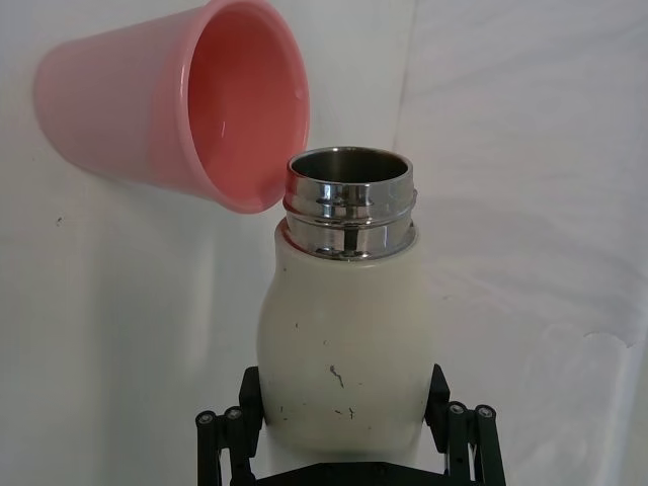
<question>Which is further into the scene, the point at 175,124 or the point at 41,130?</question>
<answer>point at 41,130</answer>
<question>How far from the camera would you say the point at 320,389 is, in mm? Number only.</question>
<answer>132</answer>
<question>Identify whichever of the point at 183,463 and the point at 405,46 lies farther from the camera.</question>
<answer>point at 405,46</answer>
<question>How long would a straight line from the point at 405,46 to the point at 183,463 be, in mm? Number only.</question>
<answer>516</answer>
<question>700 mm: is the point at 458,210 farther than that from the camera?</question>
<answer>No.</answer>
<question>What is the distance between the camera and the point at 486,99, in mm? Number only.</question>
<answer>480</answer>
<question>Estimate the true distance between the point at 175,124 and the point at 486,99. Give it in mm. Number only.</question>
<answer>464</answer>
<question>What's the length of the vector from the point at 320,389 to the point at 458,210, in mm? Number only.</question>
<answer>407</answer>
